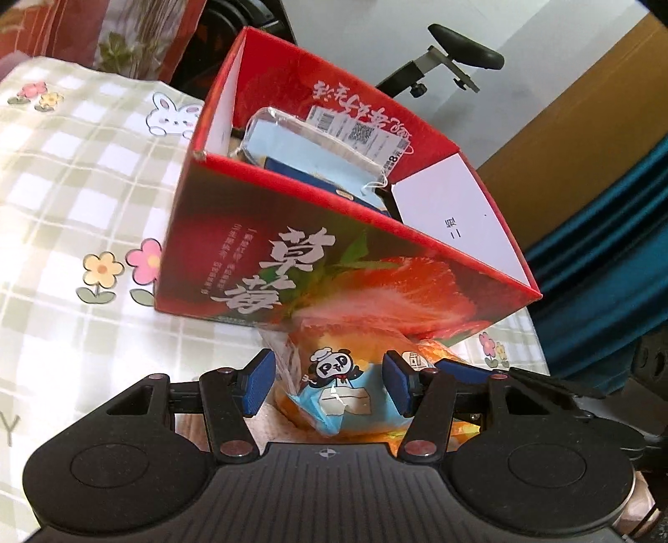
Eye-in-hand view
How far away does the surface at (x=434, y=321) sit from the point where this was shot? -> About 25.2 cm.
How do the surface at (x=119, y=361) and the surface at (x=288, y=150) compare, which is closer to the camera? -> The surface at (x=119, y=361).
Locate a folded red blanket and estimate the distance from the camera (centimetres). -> Not visible.
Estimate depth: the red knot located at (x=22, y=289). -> Not in frame.
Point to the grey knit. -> Not found.
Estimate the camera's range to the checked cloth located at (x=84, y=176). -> About 19.2 cm.
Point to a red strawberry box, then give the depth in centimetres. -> (x=317, y=272), 16.7 cm
